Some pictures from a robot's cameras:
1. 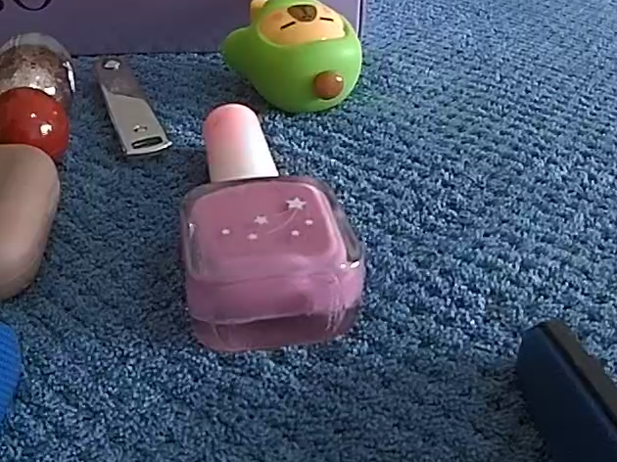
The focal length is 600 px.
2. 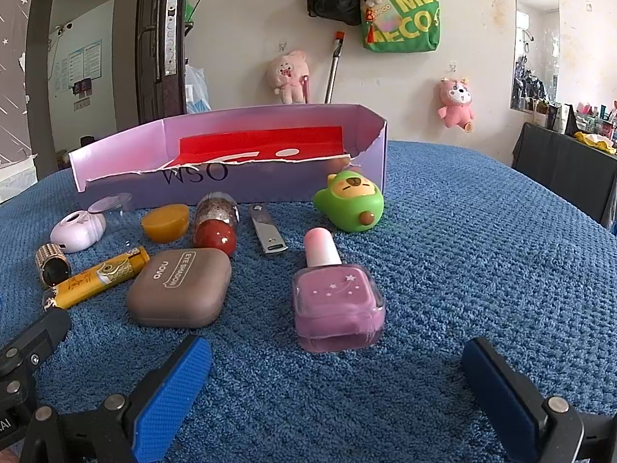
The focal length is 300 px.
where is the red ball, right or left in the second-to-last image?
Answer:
left
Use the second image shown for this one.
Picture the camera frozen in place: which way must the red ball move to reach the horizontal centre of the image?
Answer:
right
